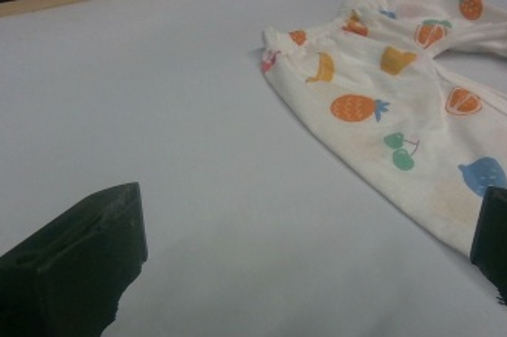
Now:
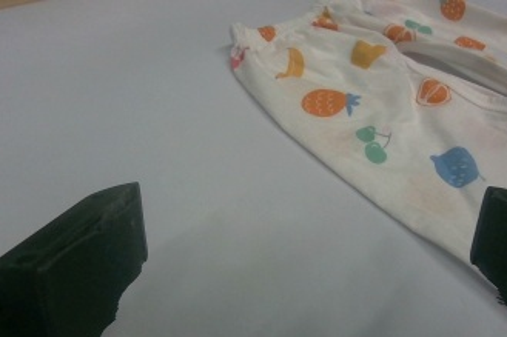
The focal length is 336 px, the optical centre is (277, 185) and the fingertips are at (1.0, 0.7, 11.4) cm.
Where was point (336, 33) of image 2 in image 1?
[366, 38]
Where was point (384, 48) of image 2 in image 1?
[414, 55]
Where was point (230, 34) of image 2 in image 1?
[262, 38]
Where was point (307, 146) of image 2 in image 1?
[335, 151]
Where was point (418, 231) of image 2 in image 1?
[444, 239]
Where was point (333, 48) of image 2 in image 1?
[363, 54]
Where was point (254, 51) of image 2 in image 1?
[285, 55]
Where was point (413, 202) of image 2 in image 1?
[439, 210]
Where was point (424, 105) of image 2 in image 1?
[454, 113]
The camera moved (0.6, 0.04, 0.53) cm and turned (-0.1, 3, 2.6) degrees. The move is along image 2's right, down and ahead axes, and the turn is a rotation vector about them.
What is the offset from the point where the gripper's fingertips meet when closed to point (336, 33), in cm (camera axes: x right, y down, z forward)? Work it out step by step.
Same point in image 1: (366, 38)
Lens distortion: small
Corrected for the turn = (366, 38) rotated by (0.1, -3, -2.6) degrees = (341, 36)
Shift in x = 341 - 336 = 5 px, too small to triangulate
Depth by eye ≈ 28.6 cm
Right of the camera ≈ 5.1 cm
Down from the camera ≈ -13.1 cm
From the fingertips = (right, down, depth) - fingertips = (5.1, -13.1, 28.6) - (1.0, 0.7, 11.4) = (4.1, -13.8, 17.2) cm
Between the fingers? no
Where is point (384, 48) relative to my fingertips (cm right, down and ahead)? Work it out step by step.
Same point in image 1: (414, 55)
Lens distortion: small
Corrected for the turn = (414, 55) rotated by (0.1, -3, -2.6) degrees = (388, 51)
Shift in x = 388 - 384 = 4 px, too small to triangulate
Depth by eye ≈ 26.9 cm
Right of the camera = (x - centre x) × depth / focal length = (384 - 277) × 26.9 / 336 = 8.6 cm
Down from the camera = (y - centre y) × depth / focal length = (48 - 185) × 26.9 / 336 = -11.0 cm
From the fingertips = (right, down, depth) - fingertips = (8.6, -11.0, 26.9) - (1.0, 0.7, 11.4) = (7.6, -11.7, 15.5) cm
Between the fingers? no
